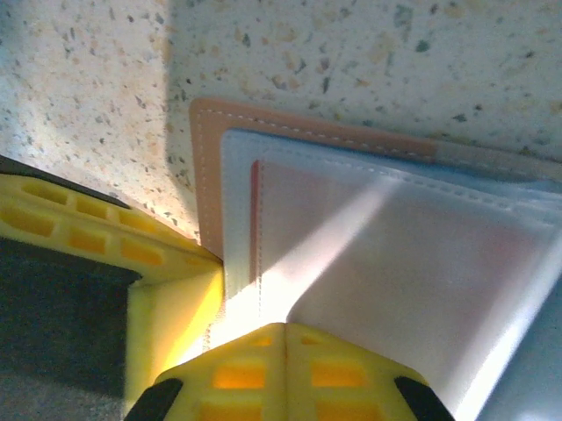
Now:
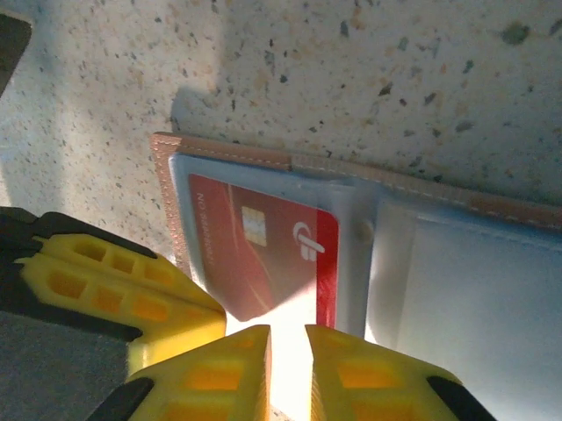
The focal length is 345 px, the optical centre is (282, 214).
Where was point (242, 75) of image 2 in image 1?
[349, 42]
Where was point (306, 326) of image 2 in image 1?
moved
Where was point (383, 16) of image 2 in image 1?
out of view
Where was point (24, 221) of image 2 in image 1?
moved
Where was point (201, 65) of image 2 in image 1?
[278, 28]
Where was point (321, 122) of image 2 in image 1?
[478, 107]
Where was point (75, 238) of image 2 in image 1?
moved
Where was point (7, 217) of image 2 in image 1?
moved
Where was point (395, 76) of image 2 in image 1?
out of view
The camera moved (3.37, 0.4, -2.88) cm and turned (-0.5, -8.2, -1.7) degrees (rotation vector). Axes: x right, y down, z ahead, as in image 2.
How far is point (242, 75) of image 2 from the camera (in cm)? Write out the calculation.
Same point in image 1: (349, 42)
Lens distortion: small
Corrected for the turn = (349, 42) rotated by (0.5, 8.2, 1.7) degrees = (408, 34)
Parallax in x = 408 − 242 = 166 px
Pixels from centre = 408 − 282 = 126 px
Depth = (focal length × move right − pixels from centre × move ahead) / parallax = (345 × 3.37 − 126 × (-2.88)) / 166 = (1162.65 − (-362.88)) / 166 = 1525.53 / 166 = 9.2 cm
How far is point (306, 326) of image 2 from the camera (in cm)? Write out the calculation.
Same point in image 1: it moved, so can't triangulate
Depth ≈ 8.8 cm
